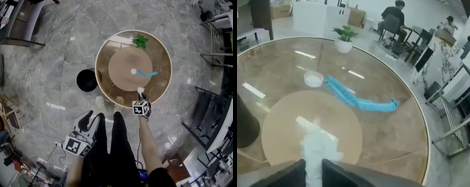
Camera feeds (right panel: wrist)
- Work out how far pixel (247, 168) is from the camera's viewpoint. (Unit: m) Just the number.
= 0.223
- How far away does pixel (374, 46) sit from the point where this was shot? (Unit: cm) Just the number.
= 223.5
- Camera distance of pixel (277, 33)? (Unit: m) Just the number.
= 1.378
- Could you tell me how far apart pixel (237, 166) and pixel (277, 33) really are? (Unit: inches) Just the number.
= 81.3
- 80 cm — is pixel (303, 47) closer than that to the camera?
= Yes.
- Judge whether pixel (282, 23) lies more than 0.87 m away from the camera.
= Yes.
